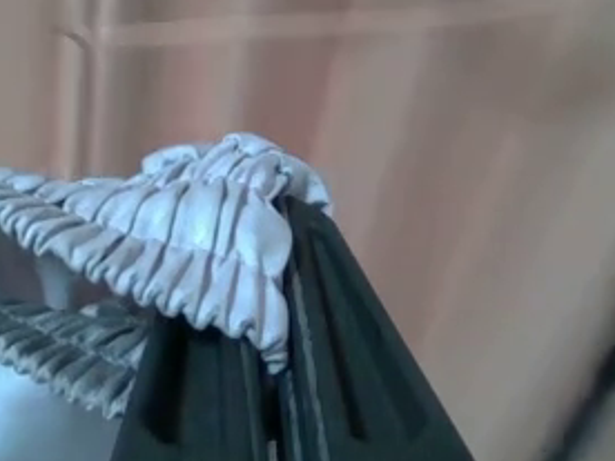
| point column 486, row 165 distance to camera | 0.760 metres |
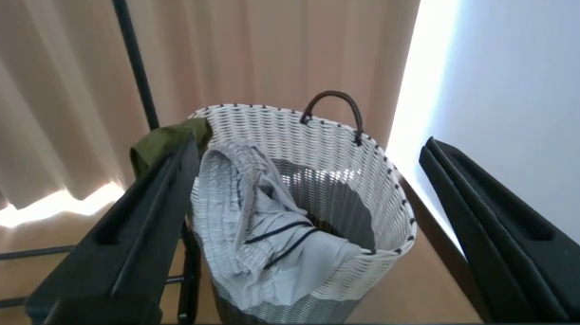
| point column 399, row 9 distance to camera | 0.861 metres |
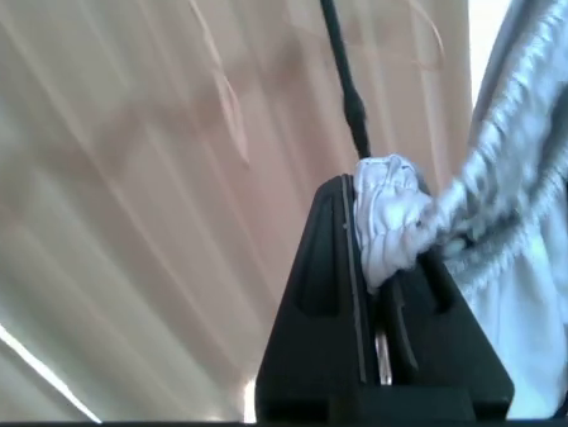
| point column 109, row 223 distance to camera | 0.788 metres |
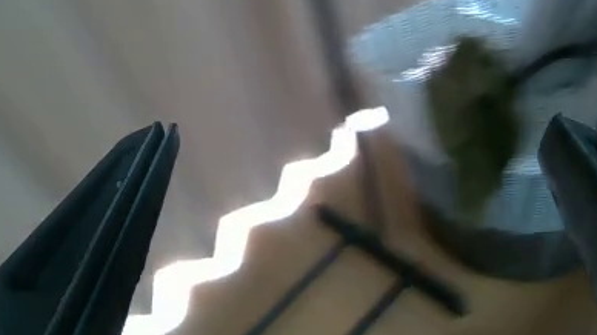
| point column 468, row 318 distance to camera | 0.900 metres |
